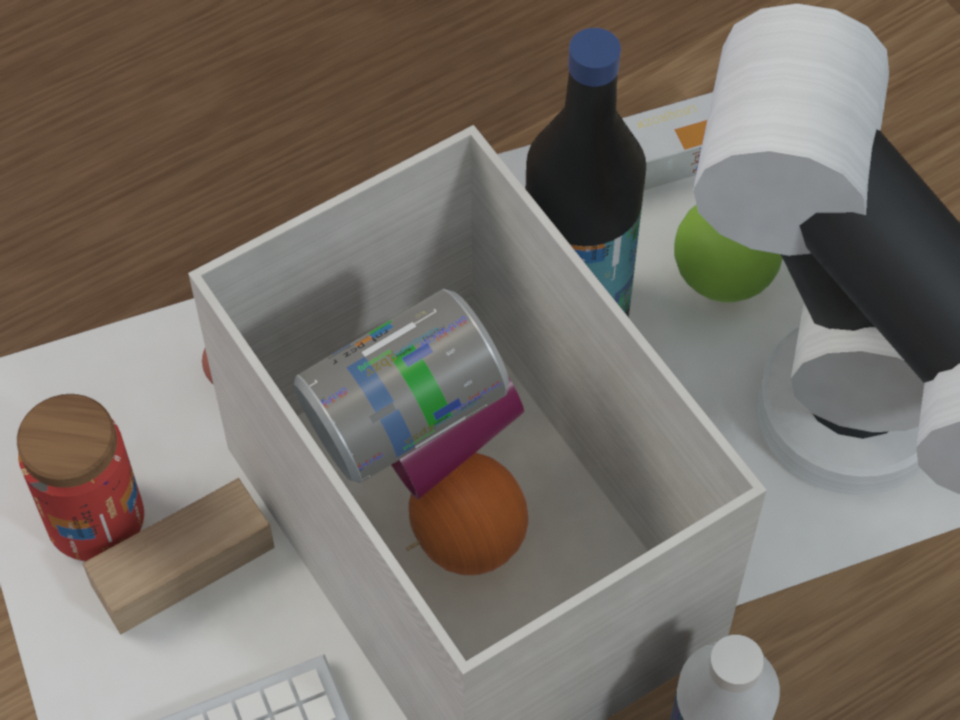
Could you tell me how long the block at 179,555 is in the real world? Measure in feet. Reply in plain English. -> My estimate is 0.4 ft.
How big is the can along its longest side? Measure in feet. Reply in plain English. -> About 0.4 ft, I think.
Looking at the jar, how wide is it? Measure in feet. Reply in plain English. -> roughly 0.2 ft
